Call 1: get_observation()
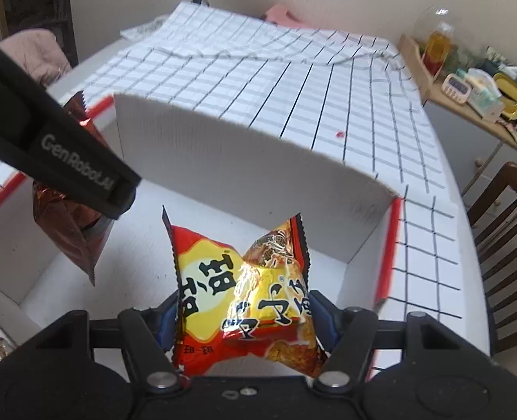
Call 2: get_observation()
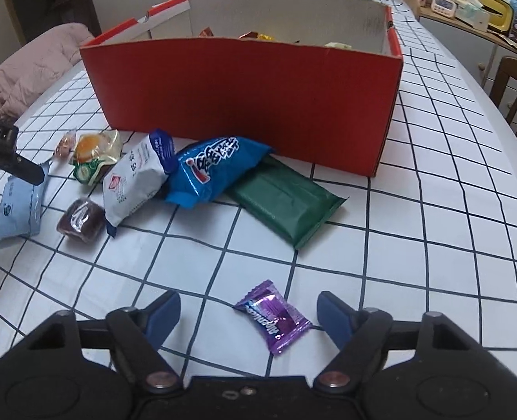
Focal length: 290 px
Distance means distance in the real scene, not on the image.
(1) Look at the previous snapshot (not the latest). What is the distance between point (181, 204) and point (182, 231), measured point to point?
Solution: 17.7 cm
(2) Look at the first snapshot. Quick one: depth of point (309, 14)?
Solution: 79.6 cm
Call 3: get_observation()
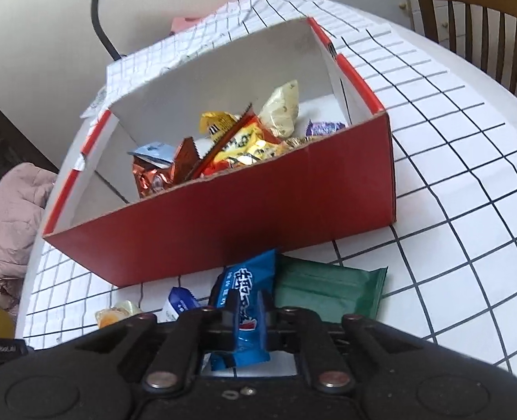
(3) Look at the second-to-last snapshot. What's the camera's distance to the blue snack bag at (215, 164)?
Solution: 20.0 cm
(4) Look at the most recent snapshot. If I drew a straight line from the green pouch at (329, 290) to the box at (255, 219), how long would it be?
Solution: 7.1 cm
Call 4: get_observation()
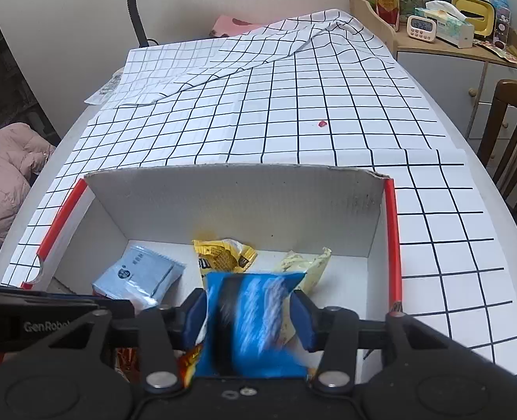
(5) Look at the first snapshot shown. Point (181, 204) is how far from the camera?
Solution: 30.9 cm
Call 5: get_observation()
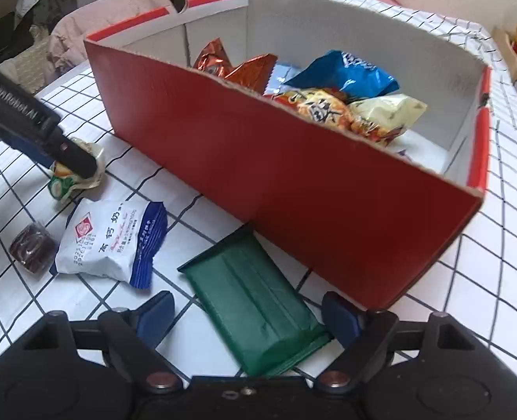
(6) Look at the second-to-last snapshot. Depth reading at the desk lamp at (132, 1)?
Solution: 59.4 cm
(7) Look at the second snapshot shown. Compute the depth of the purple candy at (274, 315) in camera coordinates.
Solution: 16.1 cm
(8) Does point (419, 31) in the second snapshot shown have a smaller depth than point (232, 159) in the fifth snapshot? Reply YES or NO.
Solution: NO
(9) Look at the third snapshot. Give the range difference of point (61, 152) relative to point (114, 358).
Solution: 107.5 cm
